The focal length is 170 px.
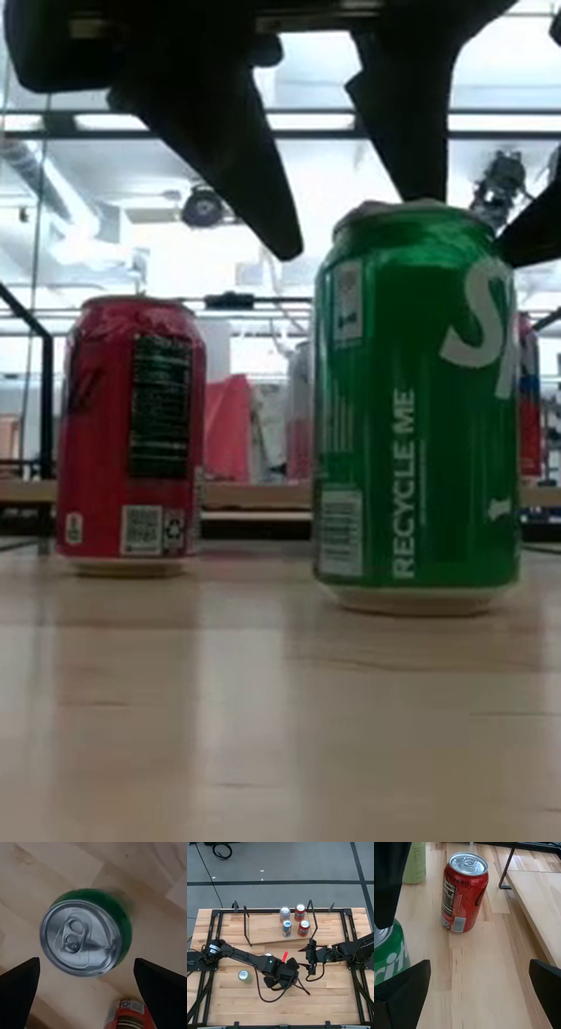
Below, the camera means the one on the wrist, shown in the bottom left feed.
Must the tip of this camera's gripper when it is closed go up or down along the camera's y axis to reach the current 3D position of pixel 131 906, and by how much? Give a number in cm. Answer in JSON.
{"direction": "up", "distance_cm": 5.6}

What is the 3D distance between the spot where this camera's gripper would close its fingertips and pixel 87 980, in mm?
155

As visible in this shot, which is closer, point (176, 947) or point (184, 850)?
point (184, 850)

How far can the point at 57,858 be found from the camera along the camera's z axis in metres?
0.217

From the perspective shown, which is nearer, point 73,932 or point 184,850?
point 73,932

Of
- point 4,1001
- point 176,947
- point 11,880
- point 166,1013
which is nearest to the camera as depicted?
point 4,1001

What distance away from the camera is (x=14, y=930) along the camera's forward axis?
26.9 cm

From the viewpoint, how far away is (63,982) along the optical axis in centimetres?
27.1

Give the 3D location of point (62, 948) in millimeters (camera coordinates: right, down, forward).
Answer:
(-20, 8, 106)

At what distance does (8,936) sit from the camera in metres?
0.276

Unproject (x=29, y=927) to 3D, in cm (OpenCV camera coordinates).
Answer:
(-10.2, -1.3, 25.9)

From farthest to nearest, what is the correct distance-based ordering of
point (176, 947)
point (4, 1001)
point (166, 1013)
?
point (176, 947), point (166, 1013), point (4, 1001)

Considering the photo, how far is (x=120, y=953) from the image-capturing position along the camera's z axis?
0.103 metres

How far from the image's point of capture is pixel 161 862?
0.625 feet

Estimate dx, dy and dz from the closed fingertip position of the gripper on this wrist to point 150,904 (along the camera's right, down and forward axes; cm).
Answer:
(6.8, -5.7, 9.5)

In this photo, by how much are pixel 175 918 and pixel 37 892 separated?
0.599ft

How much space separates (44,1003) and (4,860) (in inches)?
9.68

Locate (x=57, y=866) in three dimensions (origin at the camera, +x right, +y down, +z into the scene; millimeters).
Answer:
(-48, -92, 220)

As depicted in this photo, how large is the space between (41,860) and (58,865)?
1.02 inches

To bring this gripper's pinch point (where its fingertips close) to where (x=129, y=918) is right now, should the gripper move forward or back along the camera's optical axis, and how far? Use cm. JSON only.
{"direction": "forward", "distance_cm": 10.6}

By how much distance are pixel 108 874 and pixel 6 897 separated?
0.542ft

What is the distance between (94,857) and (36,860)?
8.3 centimetres

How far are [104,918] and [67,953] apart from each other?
0.032 meters

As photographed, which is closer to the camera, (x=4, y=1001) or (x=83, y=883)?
(x=4, y=1001)

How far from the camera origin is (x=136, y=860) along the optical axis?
19.6 centimetres

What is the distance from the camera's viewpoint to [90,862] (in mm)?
209

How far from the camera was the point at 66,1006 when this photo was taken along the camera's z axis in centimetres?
28.4
